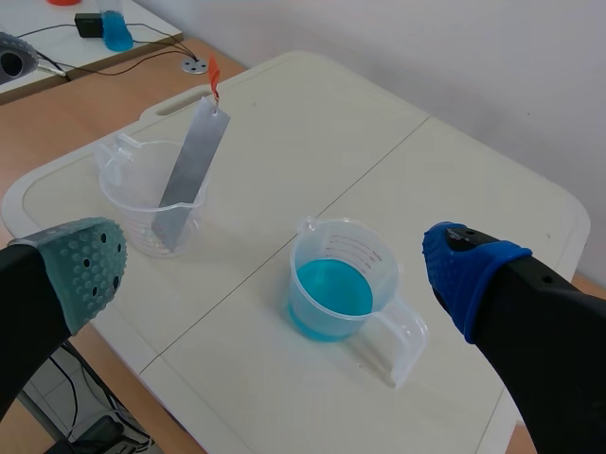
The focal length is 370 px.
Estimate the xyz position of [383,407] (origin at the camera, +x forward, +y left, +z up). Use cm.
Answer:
(31.2, -6.4, -15.5)

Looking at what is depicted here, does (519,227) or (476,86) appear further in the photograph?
(476,86)

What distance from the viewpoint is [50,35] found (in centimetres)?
92.4

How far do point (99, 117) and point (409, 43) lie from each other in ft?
2.14

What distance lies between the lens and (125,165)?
34.3 cm

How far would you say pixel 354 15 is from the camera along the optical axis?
0.72 meters

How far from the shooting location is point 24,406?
458mm

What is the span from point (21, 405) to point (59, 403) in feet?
2.02

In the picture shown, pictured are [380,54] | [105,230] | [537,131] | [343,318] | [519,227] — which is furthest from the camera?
[380,54]

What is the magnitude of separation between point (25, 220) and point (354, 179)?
14.46 inches

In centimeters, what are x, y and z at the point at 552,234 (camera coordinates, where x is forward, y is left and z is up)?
(46.5, -30.9, -1.2)

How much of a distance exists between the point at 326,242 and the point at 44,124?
0.73 m

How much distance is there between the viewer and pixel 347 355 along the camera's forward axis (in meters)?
0.34

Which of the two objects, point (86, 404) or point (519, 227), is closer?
point (519, 227)

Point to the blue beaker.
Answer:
(331, 288)

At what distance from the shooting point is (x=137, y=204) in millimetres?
367

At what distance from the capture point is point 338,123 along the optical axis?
0.54 meters

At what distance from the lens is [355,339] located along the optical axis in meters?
0.35
